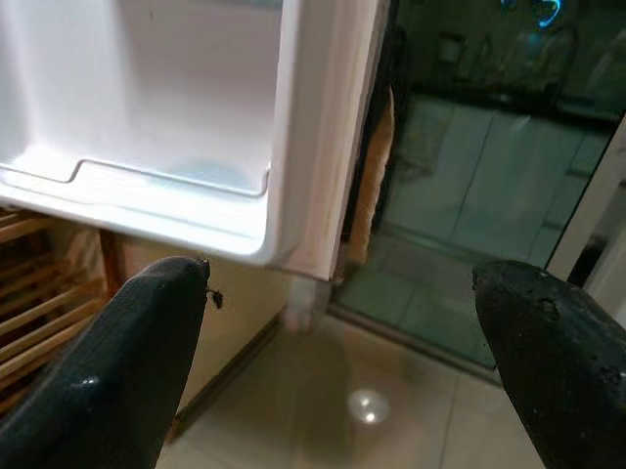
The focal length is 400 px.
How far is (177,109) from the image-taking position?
37.2 cm

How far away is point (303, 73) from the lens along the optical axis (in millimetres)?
250

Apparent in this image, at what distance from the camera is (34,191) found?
403 millimetres

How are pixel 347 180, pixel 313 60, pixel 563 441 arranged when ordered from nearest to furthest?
pixel 563 441
pixel 313 60
pixel 347 180

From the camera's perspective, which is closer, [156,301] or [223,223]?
[156,301]

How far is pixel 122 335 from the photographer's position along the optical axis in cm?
6.3

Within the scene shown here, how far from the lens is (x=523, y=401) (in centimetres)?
7.7

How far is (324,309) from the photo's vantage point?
1215mm

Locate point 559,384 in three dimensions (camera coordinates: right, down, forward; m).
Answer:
(0.043, 0.027, 0.068)

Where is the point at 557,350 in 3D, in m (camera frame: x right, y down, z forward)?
(0.043, 0.021, 0.068)

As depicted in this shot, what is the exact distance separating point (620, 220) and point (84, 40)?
3.459ft

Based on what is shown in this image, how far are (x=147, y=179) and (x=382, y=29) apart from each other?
273 mm

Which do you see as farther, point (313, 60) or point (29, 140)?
point (29, 140)

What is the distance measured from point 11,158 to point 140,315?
1.484ft

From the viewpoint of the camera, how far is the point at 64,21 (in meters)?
0.364

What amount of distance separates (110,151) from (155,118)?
0.221 ft

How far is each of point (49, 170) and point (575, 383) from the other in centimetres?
47.7

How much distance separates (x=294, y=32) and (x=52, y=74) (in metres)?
0.293

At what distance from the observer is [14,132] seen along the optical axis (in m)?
0.402

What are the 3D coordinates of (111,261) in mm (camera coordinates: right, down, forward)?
(-331, 51, 648)

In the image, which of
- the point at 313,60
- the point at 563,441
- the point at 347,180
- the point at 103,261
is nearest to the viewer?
the point at 563,441

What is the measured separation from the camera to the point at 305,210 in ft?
1.066

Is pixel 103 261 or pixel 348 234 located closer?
pixel 348 234
